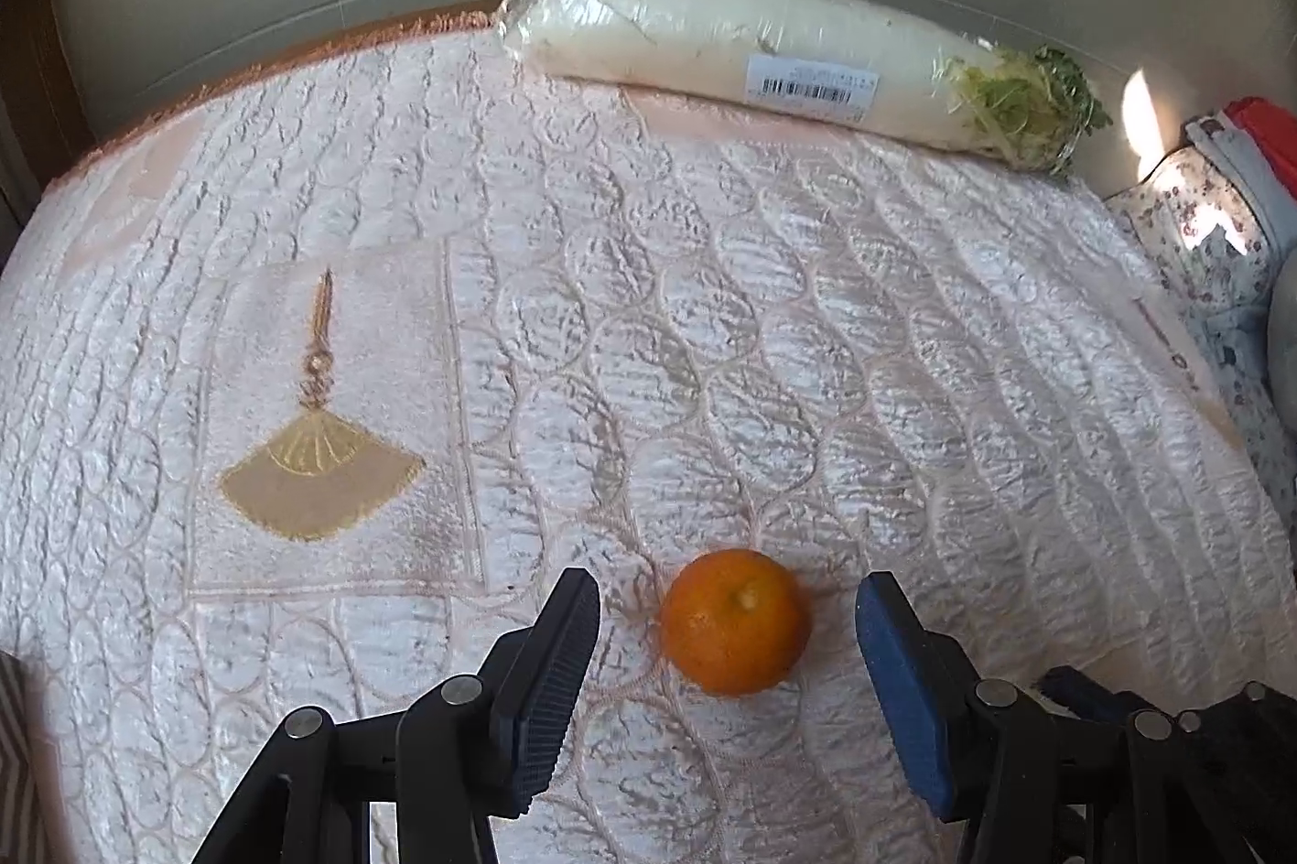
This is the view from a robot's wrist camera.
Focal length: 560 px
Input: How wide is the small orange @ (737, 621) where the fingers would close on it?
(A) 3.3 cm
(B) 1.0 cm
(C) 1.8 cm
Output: A
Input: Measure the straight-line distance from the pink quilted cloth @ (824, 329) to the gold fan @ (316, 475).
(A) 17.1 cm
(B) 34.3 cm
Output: A
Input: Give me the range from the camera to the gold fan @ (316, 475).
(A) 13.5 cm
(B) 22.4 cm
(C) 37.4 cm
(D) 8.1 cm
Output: A
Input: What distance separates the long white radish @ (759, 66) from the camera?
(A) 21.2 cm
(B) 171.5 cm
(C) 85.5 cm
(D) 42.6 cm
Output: A
